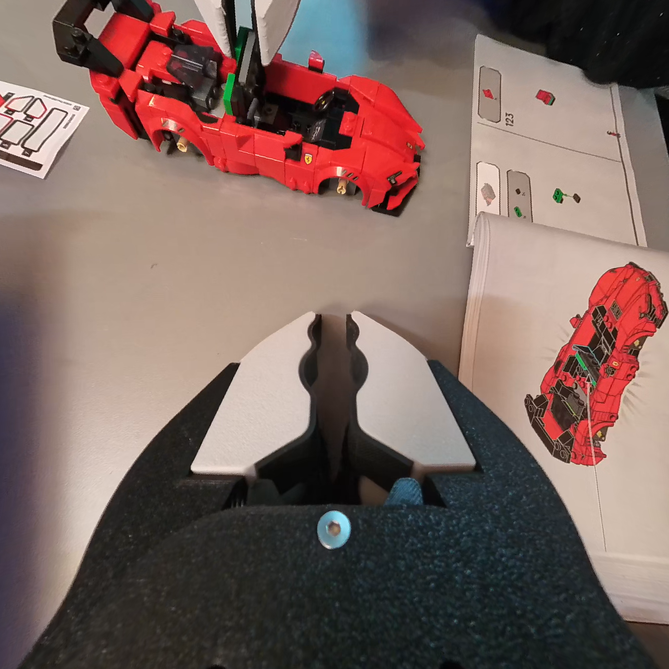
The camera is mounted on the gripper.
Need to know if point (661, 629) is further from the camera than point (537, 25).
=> nope
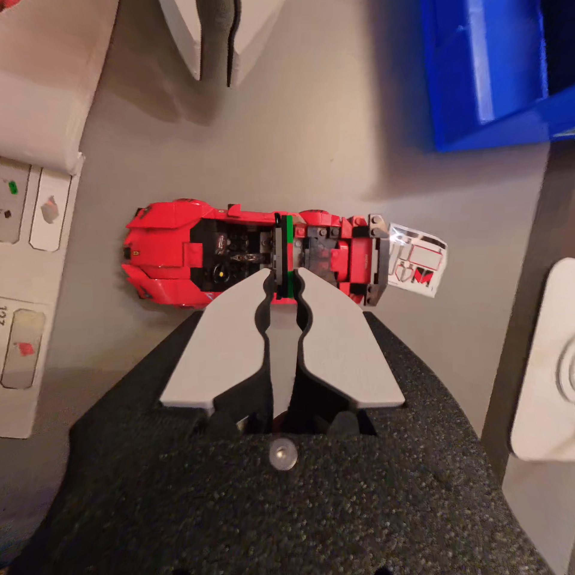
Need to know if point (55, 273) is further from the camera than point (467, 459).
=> yep
